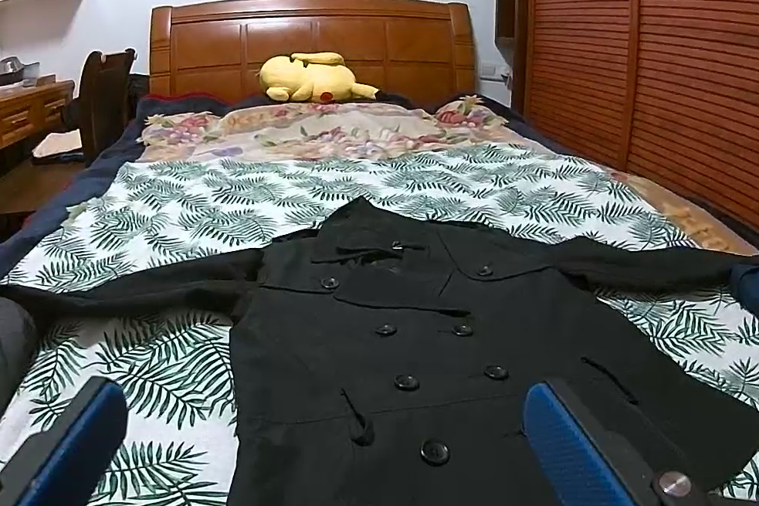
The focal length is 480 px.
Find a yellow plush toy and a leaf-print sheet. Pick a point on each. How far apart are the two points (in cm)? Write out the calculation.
Yellow plush toy: at (313, 77), depth ≈ 180.5 cm
Leaf-print sheet: at (147, 350), depth ≈ 49.4 cm
Offset in the image plane ≈ 79.3 cm
Depth offset = 180.5 − 49.4 = 131.1 cm
Straight-line distance = √(offset in the image plane² + depth offset²) = √(79.3² + 131.1²) = 153.2 cm
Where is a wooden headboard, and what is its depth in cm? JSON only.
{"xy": [310, 29], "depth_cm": 193.4}
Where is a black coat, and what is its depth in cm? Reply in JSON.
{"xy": [433, 373], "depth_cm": 45.1}
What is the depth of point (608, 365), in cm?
43.3
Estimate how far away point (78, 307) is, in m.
0.506
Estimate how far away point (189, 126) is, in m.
1.656
